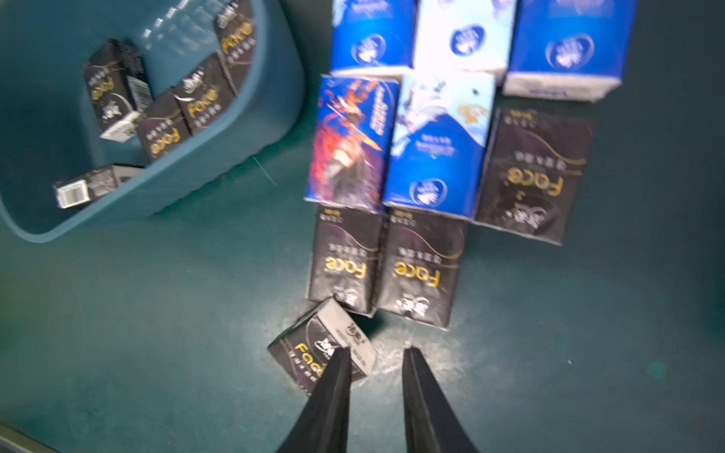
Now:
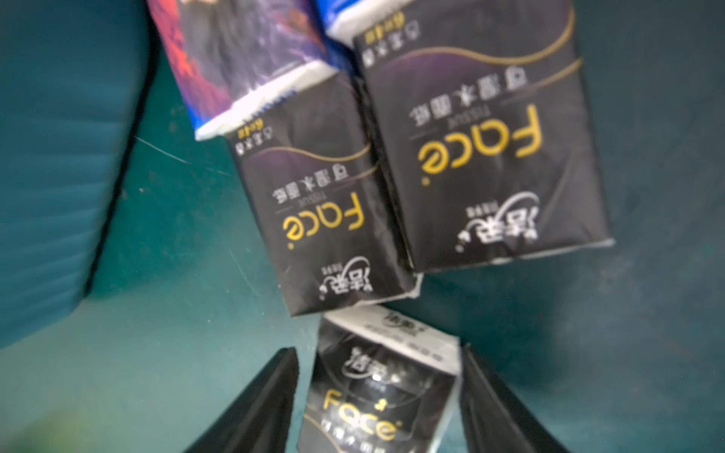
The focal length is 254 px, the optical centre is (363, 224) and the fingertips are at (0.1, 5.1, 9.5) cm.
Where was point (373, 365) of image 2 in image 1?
[331, 349]
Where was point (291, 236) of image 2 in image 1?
[328, 265]
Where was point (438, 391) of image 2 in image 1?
[355, 376]
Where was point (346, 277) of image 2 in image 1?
[344, 295]
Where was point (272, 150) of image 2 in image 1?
[338, 227]
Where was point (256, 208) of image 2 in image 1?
[317, 245]
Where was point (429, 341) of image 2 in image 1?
[364, 351]
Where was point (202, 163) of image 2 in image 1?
[286, 192]
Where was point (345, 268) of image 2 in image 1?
[346, 291]
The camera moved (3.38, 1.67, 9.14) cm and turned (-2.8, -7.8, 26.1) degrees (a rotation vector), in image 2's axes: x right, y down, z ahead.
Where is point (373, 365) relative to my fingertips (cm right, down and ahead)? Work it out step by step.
Same point in image 1: (331, 349)
Lens distortion: small, but non-square pixels can throw off triangulation
Depth ≈ 8.3 cm
Right of the camera ≈ 0.3 cm
Down from the camera ≈ 4.3 cm
From the fingertips = (right, down, depth) − fingertips = (0.3, 4.3, 8.3) − (0.1, 5.1, 9.5) = (0.2, -0.8, -1.2) cm
Is that point where the fingertips would close? maybe
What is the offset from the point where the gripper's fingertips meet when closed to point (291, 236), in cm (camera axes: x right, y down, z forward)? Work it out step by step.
Same point in image 1: (328, 265)
Lens distortion: small
Corrected for the turn = (328, 265) rotated by (2.8, 7.8, -26.1) degrees = (380, 256)
Shift in x = 380 − 291 = 89 px
Pixels from centre = 380 − 363 = 17 px
Depth = (focal length × move right − pixels from centre × move ahead) / shift = (254 × 3.38 − 17 × 9.14) / 89 = (858.52 − 155.38) / 89 = 703.14 / 89 = 7.9 cm
Right of the camera = (x − centre x) × depth / focal length = (291 − 363) × 7.9 / 254 = -2.2 cm
Down from the camera = (y − centre y) × depth / focal length = (236 − 224) × 7.9 / 254 = 0.4 cm
From the fingertips = (right, down, depth) − fingertips = (-2.2, 0.4, 7.9) − (0.1, 5.1, 9.5) = (-2.3, -4.7, -1.6) cm
Is that point where the fingertips would close? no
